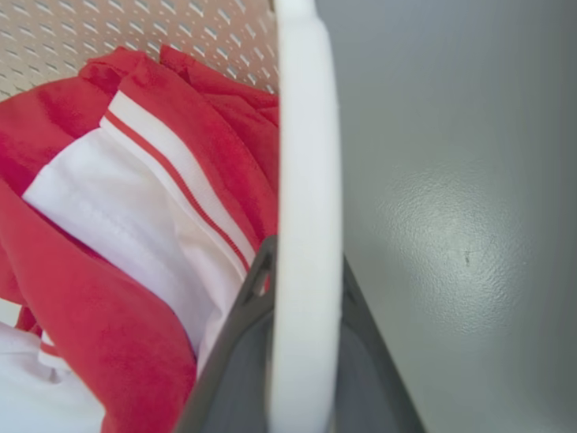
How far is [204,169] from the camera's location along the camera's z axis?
179 mm

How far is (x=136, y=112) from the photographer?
179mm

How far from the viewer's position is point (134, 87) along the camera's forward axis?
0.587 feet

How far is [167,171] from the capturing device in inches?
7.12

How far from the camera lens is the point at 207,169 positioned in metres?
0.179

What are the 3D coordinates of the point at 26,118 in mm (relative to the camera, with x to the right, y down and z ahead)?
(-129, -48, 187)

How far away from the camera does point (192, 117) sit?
0.187 metres

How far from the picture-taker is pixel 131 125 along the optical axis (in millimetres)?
179

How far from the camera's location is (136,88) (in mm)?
179

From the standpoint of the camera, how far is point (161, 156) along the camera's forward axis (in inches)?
7.06
